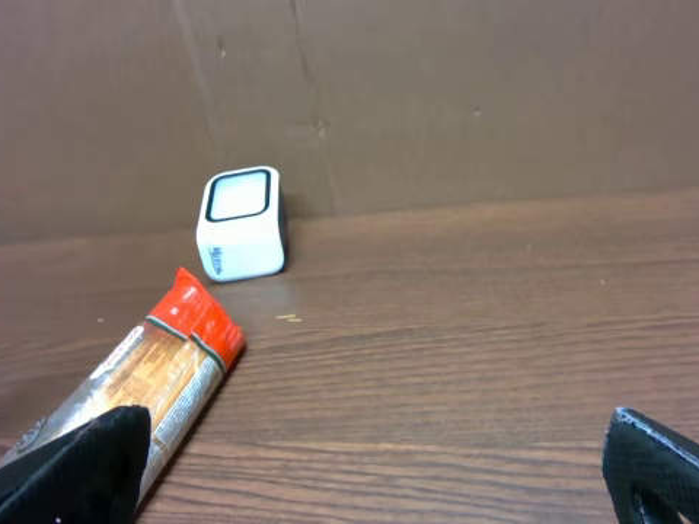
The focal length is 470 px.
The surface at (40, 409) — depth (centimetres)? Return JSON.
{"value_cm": 39.4}

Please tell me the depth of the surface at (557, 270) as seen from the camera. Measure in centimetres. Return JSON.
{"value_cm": 44.2}

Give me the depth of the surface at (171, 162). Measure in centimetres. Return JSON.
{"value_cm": 66.2}

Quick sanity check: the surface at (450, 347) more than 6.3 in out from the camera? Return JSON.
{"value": true}

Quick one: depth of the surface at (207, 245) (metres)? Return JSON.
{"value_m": 0.509}

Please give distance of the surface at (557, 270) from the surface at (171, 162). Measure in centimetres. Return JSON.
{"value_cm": 51.6}

